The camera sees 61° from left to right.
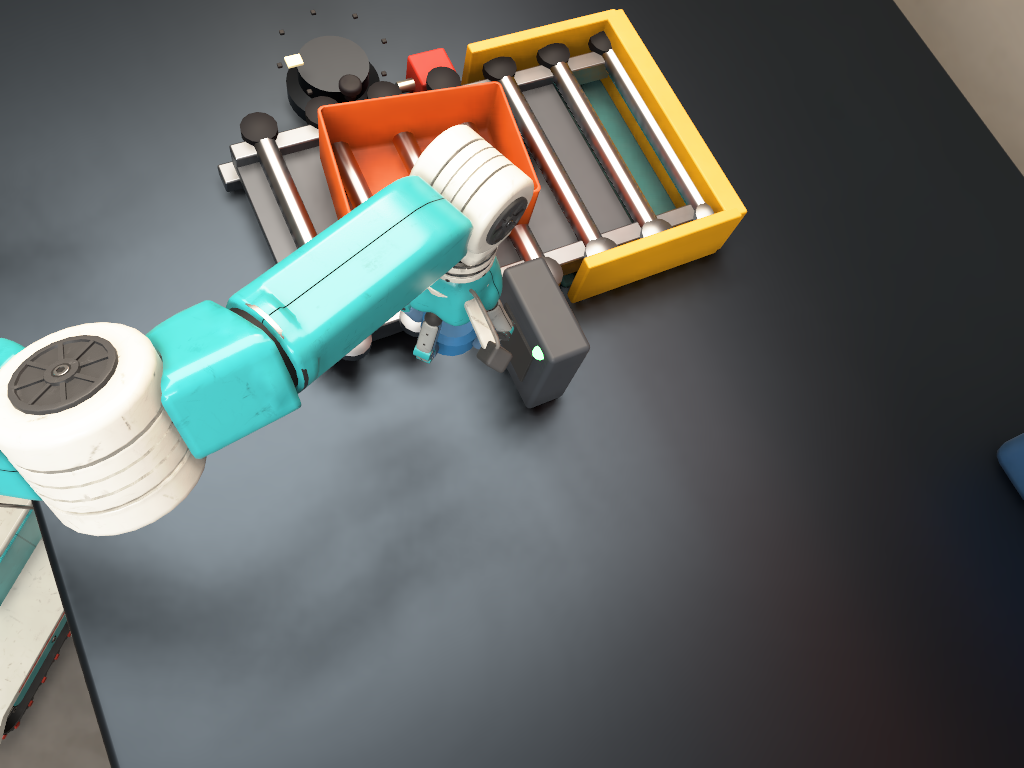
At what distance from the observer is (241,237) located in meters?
1.046

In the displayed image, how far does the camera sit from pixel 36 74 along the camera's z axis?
1.084 metres

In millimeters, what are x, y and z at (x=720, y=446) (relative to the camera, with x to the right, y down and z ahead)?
(251, 75, 1048)

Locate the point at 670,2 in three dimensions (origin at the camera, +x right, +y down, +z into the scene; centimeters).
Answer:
(24.0, -57.7, 131.8)

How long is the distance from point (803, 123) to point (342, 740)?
1.026 meters

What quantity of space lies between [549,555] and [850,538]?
0.366 metres

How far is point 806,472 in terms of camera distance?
1.054 m

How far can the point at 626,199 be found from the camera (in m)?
1.093

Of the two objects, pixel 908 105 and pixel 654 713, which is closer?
pixel 654 713

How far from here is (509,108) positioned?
3.361 feet

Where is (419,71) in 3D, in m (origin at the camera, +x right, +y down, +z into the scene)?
(-0.118, -0.400, 1.116)

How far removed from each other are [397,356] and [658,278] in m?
0.355

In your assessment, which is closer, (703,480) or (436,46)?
(703,480)

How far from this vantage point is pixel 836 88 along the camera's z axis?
4.291 feet

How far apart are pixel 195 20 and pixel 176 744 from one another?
89.3 centimetres

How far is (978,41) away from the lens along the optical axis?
1631 millimetres

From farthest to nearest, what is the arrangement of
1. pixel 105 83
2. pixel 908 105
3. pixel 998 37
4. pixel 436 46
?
pixel 998 37 > pixel 908 105 > pixel 436 46 > pixel 105 83

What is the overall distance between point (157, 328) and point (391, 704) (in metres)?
0.522

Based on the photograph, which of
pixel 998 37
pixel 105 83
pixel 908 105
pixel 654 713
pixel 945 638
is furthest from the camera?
pixel 998 37

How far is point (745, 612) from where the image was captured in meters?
0.975

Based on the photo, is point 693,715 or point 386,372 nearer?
point 693,715

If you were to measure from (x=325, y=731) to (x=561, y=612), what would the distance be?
0.268 metres

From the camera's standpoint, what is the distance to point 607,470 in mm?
1012
